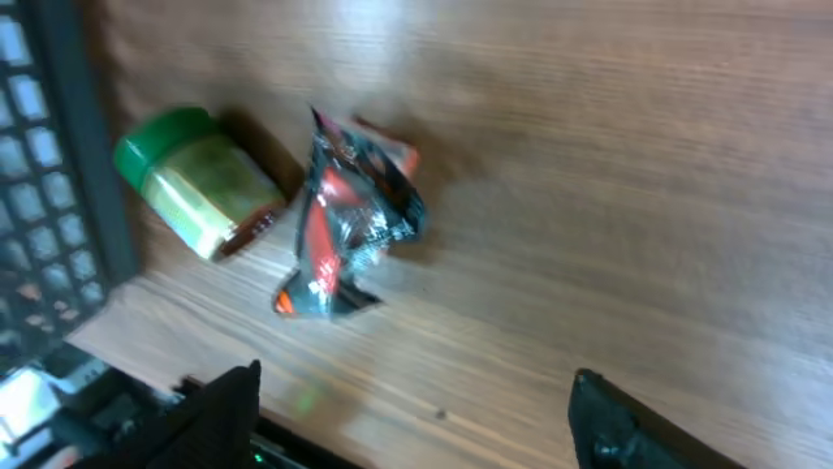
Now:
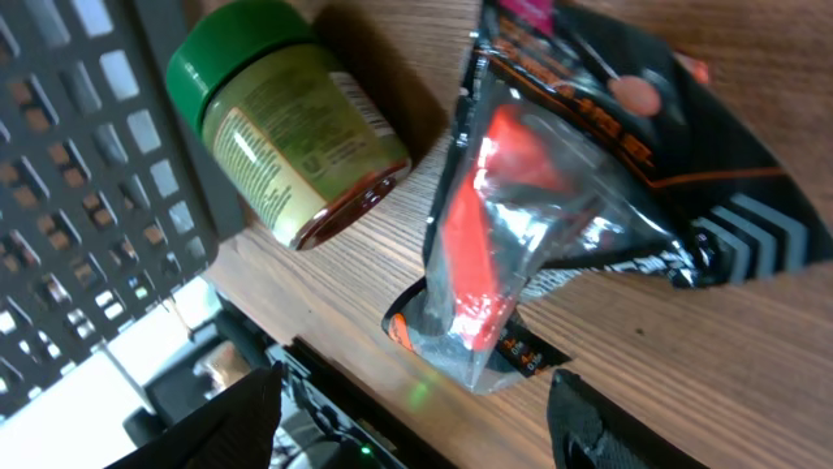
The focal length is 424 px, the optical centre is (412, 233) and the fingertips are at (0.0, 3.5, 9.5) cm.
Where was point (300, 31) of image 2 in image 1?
[211, 125]
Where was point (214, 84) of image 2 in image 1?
[152, 156]
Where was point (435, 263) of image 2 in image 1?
[303, 253]
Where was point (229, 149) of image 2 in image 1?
[160, 195]
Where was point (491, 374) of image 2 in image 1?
[340, 312]
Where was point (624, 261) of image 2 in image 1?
[387, 235]
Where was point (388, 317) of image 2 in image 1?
[276, 300]
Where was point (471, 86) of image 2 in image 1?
[314, 158]
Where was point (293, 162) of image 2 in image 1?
[212, 200]
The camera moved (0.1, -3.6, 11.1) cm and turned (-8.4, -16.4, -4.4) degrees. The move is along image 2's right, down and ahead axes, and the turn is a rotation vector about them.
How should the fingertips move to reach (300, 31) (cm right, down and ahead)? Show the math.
Same point in image 1: (211, 125)
Lens distortion: too large to triangulate
Depth ≈ 16.0 cm
Right of the camera = (x - centre x) * depth / focal length = (300 - 412) * 16.0 / 424 = -4.2 cm
Down from the camera = (y - centre y) * depth / focal length = (31 - 233) * 16.0 / 424 = -7.6 cm
From the fingertips = (right, down, depth) - fingertips = (-4.2, -7.6, 16.0) - (0.0, 3.5, 9.5) = (-4.2, -11.1, 6.5) cm
Between the fingers? no
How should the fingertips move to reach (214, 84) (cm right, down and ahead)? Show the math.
Same point in image 1: (152, 156)
Lens distortion: small
Corrected for the turn = (152, 156) rotated by (8.4, 16.4, 4.4) degrees = (299, 89)
Disparity in x = 299 - 214 = 85 px
Pixels from centre = 299 - 412 = -113 px
Depth = (focal length * move right - pixels from centre * move ahead) / disparity = (424 * 0.1 - (-113) * 11.1) / 85 = (42.4 - (-1254.3)) / 85 = 1296.7 / 85 = 15.3 cm
Right of the camera = (x - centre x) * depth / focal length = (214 - 412) * 15.3 / 424 = -7.1 cm
Down from the camera = (y - centre y) * depth / focal length = (84 - 233) * 15.3 / 424 = -5.4 cm
From the fingertips = (right, down, depth) - fingertips = (-7.1, -5.4, 15.3) - (0.0, 3.5, 9.5) = (-7.1, -8.9, 5.8) cm
Between the fingers? no
